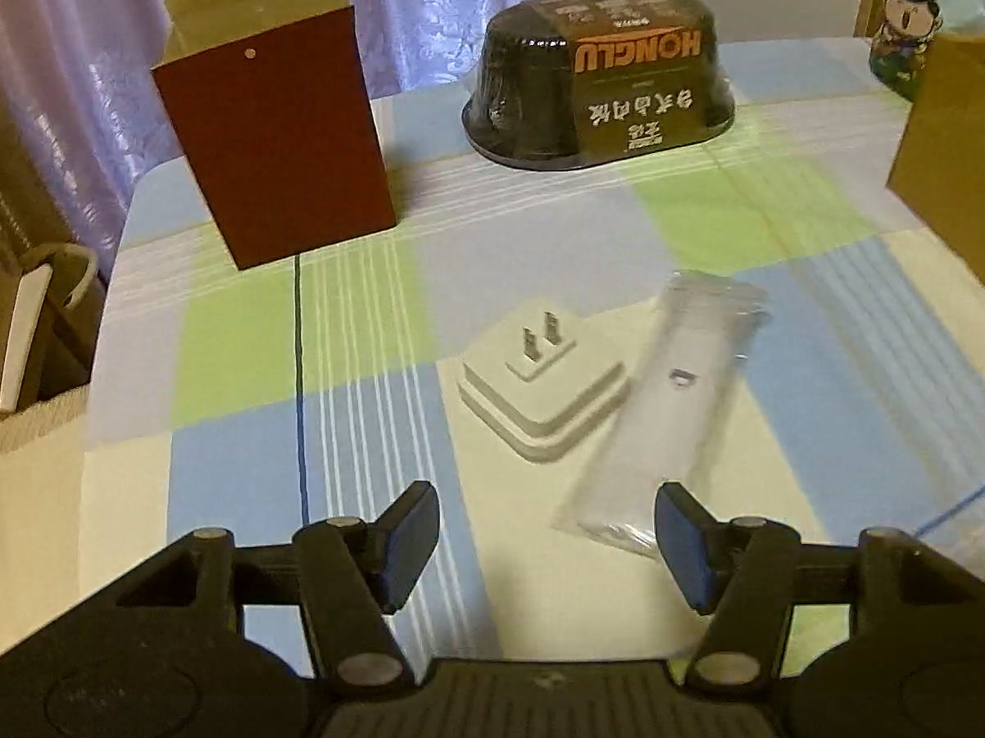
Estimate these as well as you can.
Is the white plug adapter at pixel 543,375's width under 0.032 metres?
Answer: No
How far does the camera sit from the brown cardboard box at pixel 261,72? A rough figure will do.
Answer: Somewhere near 0.25 metres.
